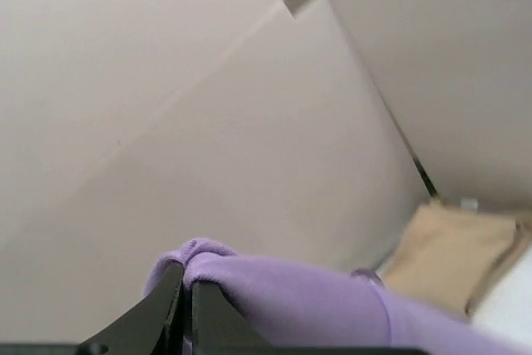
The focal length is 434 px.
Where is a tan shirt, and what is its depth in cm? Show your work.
Location: (458, 253)
Edge pixels: (411, 219), (502, 276)
Apparent span = sqrt((502 - 411)^2 + (276 - 219)^2) = 107 px
Physical span: about 20.7 cm
Depth = focal length * physical span / apparent span = 434 * 20.7 / 107 = 84.0 cm
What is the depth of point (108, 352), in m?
0.074
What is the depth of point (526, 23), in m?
0.516
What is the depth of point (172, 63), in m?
0.711
